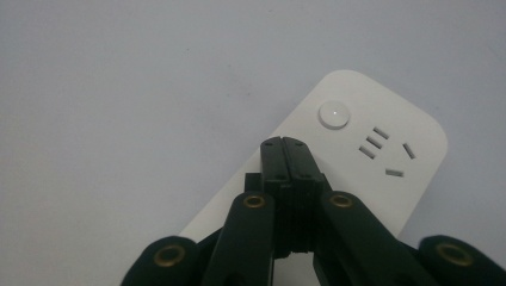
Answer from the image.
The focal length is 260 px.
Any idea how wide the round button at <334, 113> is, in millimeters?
About 15 millimeters, judging by the image.
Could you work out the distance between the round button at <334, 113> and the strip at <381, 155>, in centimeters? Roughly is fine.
The distance is about 3 centimeters.
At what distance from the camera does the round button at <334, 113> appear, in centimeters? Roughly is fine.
12 centimeters.
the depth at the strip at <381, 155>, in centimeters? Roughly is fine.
Roughly 11 centimeters from the viewpoint.
